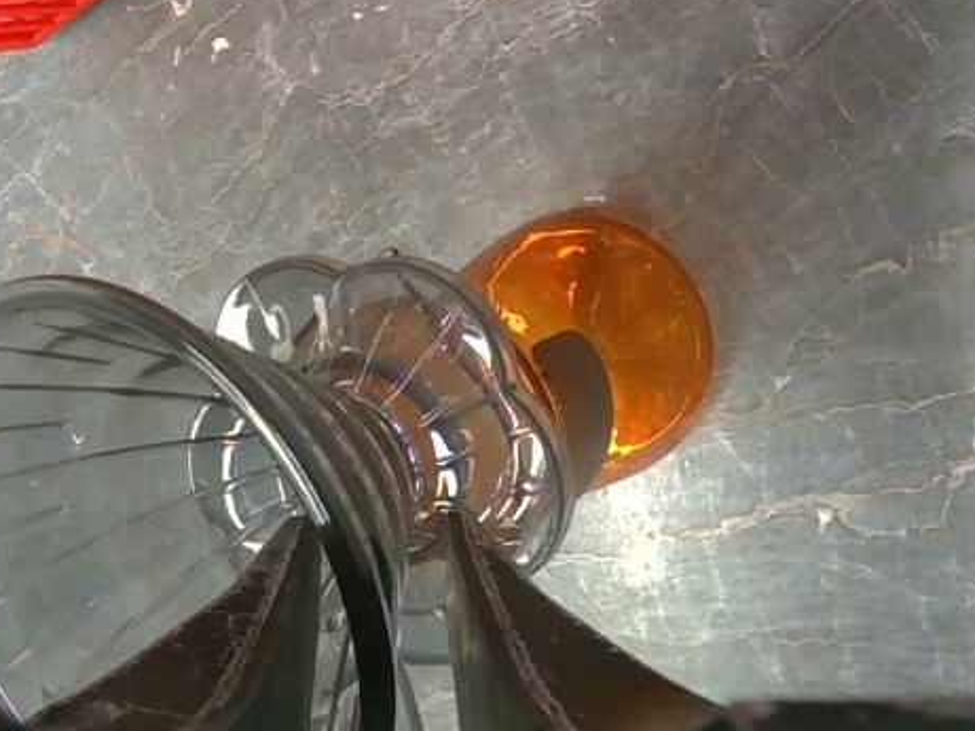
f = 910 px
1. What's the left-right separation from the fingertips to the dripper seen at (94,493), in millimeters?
57 mm to the left to line up with the dripper seen at (94,493).
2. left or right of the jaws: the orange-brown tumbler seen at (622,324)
Going by the photo, right.
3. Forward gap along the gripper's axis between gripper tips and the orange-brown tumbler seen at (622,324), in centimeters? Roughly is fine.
12 cm along the approach axis.
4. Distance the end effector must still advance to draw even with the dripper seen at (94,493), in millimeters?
24 mm in the pointing direction.
